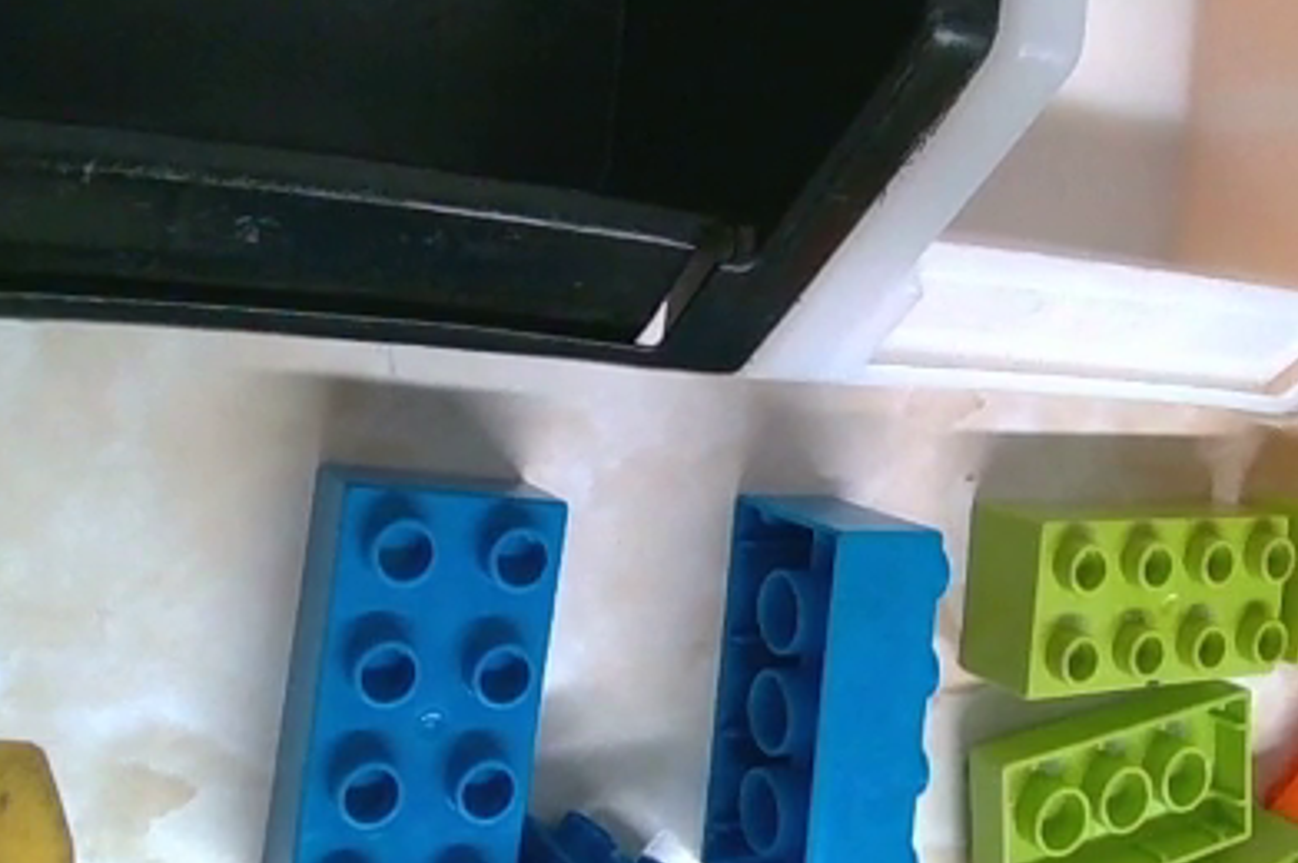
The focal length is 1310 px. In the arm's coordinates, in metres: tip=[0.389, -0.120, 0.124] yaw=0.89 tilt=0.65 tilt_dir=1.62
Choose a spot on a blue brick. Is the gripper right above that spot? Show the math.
Blue brick: at (416, 698)
Where the gripper would land: (380, 580)
Error right in the picture: about 0.005 m
Error up in the picture: about -0.016 m
Picture right, in the arm's axes = (cos(yaw), sin(yaw)) = (cos(0.89), sin(0.89)) = (0.629, 0.777)
Picture up, in the arm's axes = (-sin(yaw), cos(yaw)) = (-0.777, 0.629)
Move = error right * picture right + error up * picture up = 0.005 * (0.629, 0.777) + (-0.016) * (-0.777, 0.629) = (0.016, -0.006) m
Goal = tip + move = (0.389, -0.120) + (0.016, -0.006) = (0.405, -0.126) m
Distance to move = sqrt(0.016^2 + (-0.006)^2) = 0.017 m
Lined up (within 0.02 m)? 0.017 < 0.02, so yes
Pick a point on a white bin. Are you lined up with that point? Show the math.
White bin: at (1226, 34)
Where the gripper would land: (380, 580)
Error right in the picture: about 0.164 m
Error up in the picture: about 0.089 m
Picture right, in the arm's axes = (cos(yaw), sin(yaw)) = (cos(0.89), sin(0.89)) = (0.629, 0.777)
Picture up, in the arm's axes = (-sin(yaw), cos(yaw)) = (-0.777, 0.629)
Move = error right * picture right + error up * picture up = 0.164 * (0.629, 0.777) + 0.089 * (-0.777, 0.629) = (0.034, 0.183) m
Goal = tip + move = (0.389, -0.120) + (0.034, 0.183) = (0.423, 0.063) m
Distance to move = sqrt(0.034^2 + 0.183^2) = 0.186 m
Lined up (within 0.02 m)? 0.186 >= 0.02, so no
